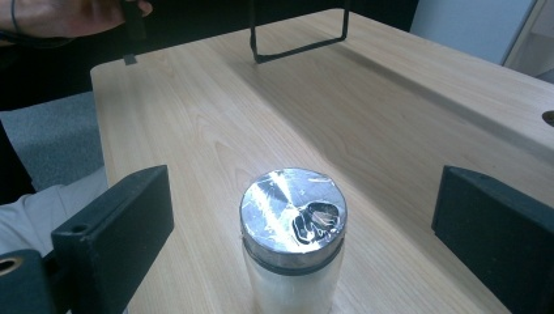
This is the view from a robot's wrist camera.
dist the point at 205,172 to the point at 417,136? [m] 0.278 m
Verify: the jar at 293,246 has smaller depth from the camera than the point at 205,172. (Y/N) Y
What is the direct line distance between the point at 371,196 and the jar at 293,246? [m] 0.187 m
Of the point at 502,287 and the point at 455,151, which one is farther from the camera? The point at 455,151
